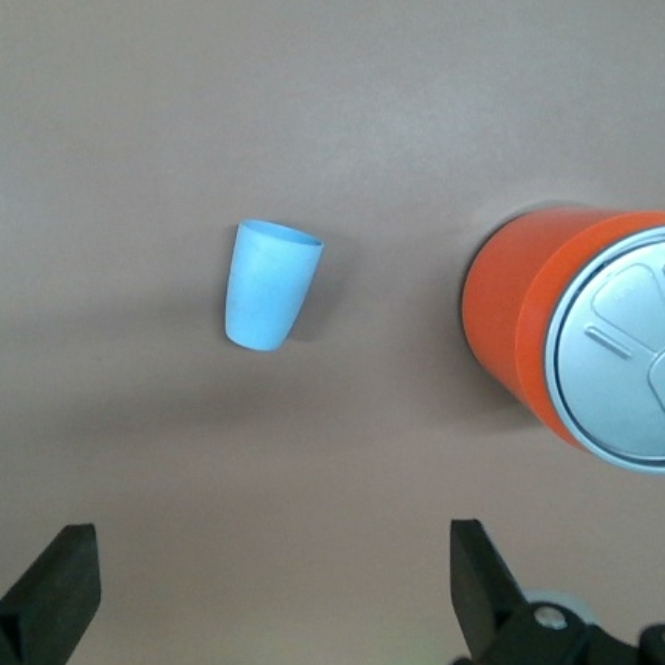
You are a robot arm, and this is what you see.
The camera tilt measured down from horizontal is 77°.
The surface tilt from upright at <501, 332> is 3°.
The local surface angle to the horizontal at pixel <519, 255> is 89°.
